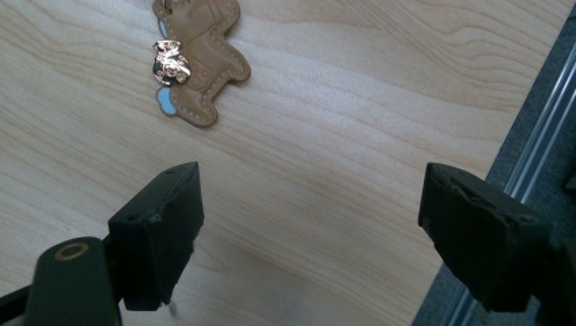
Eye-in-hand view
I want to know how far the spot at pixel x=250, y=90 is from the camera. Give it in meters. That's 0.133 m.
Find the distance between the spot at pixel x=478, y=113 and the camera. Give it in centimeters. It's roughly 15.0 cm from the lens.
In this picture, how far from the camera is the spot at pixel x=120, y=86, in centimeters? Somewhere near 12.6 cm.
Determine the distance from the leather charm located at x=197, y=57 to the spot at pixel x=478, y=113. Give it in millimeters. Looks like 139 mm.
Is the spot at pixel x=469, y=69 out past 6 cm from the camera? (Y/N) Y
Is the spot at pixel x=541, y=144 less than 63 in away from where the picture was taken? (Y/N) Y
